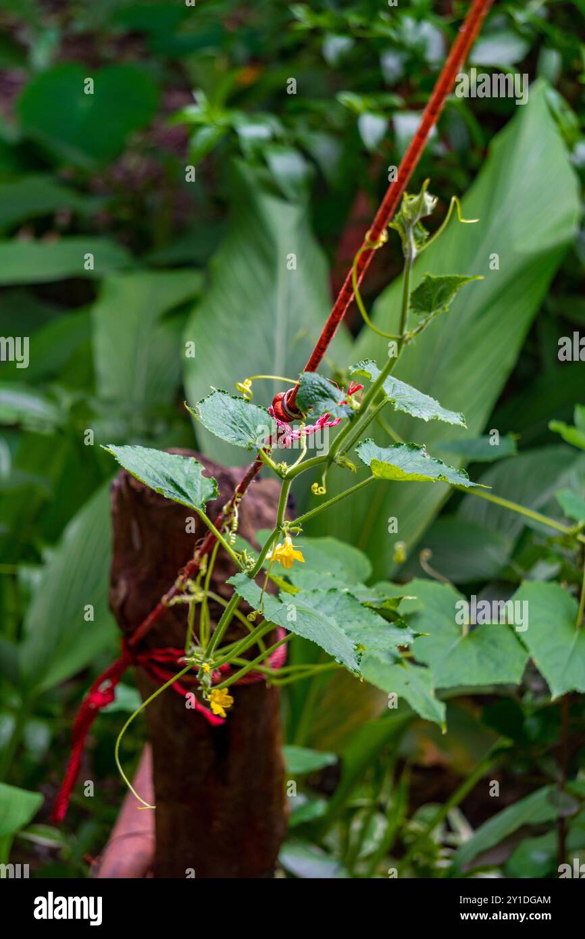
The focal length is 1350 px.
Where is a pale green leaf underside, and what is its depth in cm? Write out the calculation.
Pixel: (301, 621)
Endpoints: (230, 577), (360, 657)
Apparent size = √((360 − 230)² + (657 − 577)²) = 153 px
Actual size ≈ 9.3 cm
Depth = focal length × actual size ÷ apparent size = 1350 × 9.3 ÷ 153 = 82.1 cm
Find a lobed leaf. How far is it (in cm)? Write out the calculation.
Pixel: (409, 464)
Endpoints: (356, 450), (476, 484)
Apparent size = √((476 − 356)² + (484 − 450)²) = 125 px
Actual size ≈ 7.5 cm
Depth = focal length × actual size ÷ apparent size = 1350 × 7.5 ÷ 125 = 81.0 cm
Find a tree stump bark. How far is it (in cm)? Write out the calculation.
Pixel: (185, 748)
Endpoints: (177, 450), (230, 875)
Apparent size = √((230 − 177)² + (875 − 450)²) = 428 px
Actual size ≈ 34.7 cm
Depth = focal length × actual size ÷ apparent size = 1350 × 34.7 ÷ 428 = 109.5 cm
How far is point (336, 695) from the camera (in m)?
1.51
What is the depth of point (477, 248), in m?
1.54
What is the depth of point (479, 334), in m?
1.51
